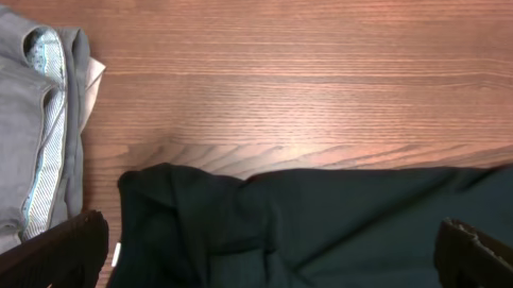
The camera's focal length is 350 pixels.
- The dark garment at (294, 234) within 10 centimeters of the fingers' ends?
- No.
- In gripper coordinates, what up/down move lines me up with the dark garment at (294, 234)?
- Down 24.3 centimeters.
